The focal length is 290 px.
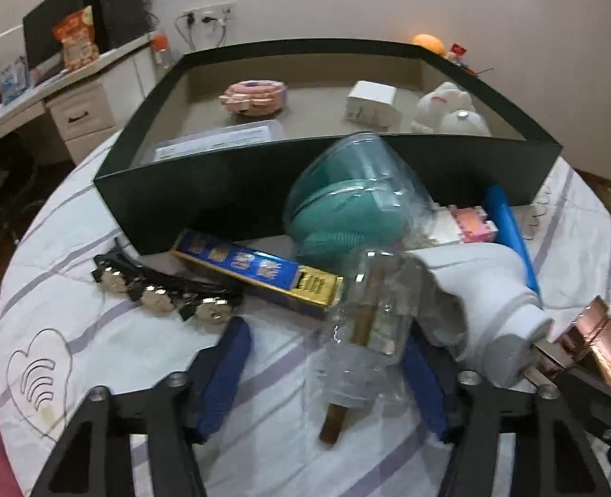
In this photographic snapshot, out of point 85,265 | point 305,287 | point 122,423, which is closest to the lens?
point 122,423

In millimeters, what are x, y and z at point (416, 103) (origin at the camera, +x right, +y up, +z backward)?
(117, 155, -266)

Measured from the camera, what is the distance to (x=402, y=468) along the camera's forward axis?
80 millimetres

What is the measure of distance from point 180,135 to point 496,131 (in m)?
0.274

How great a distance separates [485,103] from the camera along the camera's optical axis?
19.7 centimetres

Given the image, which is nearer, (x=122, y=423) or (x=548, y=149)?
(x=122, y=423)

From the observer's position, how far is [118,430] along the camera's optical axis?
2.23 inches

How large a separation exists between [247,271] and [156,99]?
0.538ft

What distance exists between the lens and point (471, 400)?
0.061m

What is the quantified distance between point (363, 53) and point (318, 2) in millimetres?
1032

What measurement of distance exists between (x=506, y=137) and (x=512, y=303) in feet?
0.588

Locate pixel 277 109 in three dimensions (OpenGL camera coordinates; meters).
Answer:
(-0.026, 0.122, -0.234)

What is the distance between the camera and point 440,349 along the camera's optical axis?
8.7cm

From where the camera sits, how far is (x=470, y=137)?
0.119 m

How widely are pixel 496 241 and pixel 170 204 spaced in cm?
16.6

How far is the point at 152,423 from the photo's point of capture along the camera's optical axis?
5.6 centimetres

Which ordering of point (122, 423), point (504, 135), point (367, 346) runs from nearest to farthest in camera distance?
point (122, 423), point (367, 346), point (504, 135)

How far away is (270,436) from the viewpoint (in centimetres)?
9.1

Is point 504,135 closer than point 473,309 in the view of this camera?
No

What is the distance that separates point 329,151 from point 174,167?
0.065m

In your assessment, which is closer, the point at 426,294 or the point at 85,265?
the point at 426,294

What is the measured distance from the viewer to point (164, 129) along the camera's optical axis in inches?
7.61

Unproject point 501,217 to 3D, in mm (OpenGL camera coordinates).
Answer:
(108, 17, -132)
